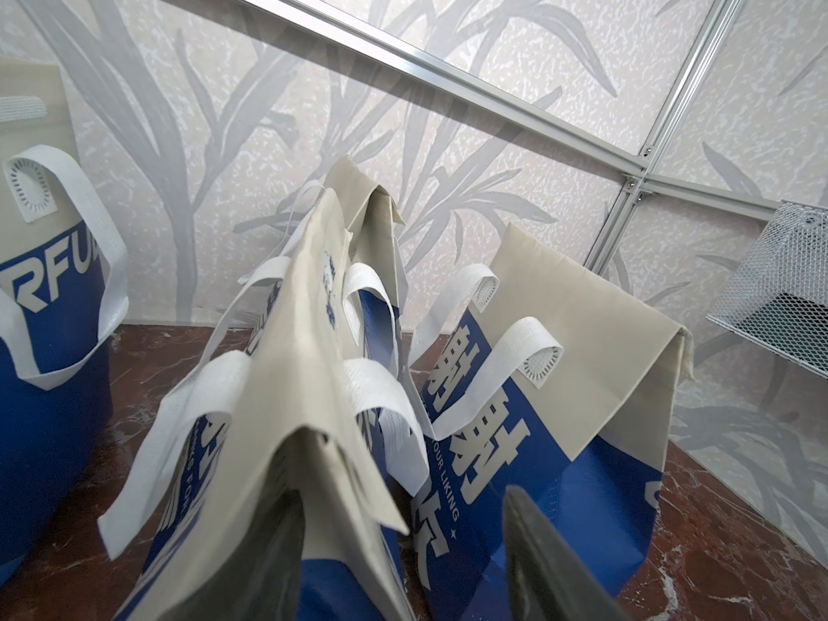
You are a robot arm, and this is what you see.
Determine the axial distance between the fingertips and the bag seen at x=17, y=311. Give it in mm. about 84 mm
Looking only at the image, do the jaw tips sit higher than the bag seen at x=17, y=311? no
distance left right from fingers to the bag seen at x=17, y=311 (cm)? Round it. 18 cm to the left
